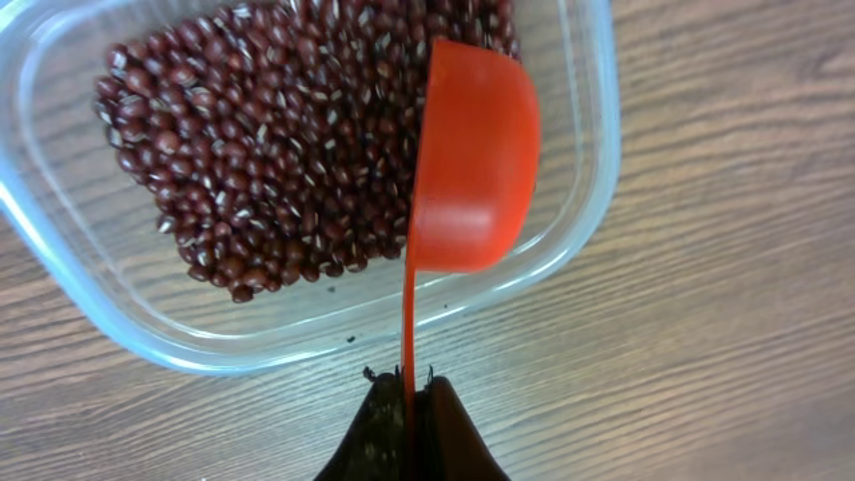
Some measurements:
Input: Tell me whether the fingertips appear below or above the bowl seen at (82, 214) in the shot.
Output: Below
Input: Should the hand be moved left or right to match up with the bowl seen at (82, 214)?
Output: Left
